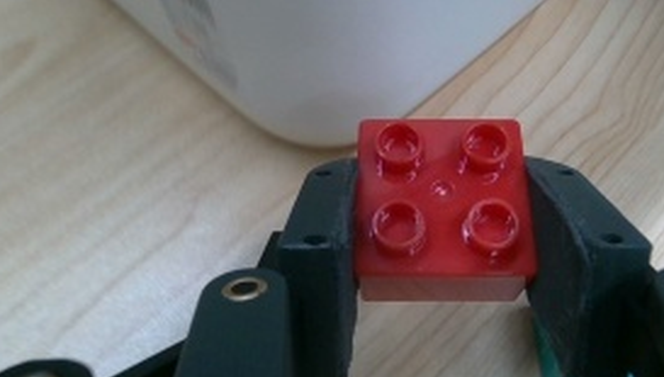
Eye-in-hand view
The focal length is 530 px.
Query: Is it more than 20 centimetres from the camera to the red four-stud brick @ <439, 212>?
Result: nope
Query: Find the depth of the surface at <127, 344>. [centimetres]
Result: The depth is 14.6 centimetres.
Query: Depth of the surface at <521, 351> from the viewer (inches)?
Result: Close to 5.5 inches.
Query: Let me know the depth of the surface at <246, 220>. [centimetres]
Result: About 16.1 centimetres.
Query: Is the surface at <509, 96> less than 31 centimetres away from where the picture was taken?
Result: yep
